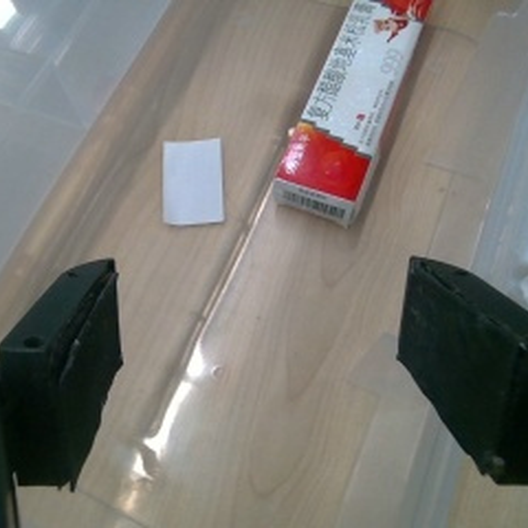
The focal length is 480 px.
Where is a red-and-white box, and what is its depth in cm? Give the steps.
Pixel: (328, 161)
Edges: (315, 85), (389, 115)
Span in the image = √((389 − 315)² + (115 − 85)²) = 80 px
Actual span ≈ 3.9 cm
Distance = focal length × actual span / span in the image = 480 × 3.9 / 80 = 23.4 cm
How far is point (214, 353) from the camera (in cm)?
22.7
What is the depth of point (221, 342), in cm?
22.8
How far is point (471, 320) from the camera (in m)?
0.078
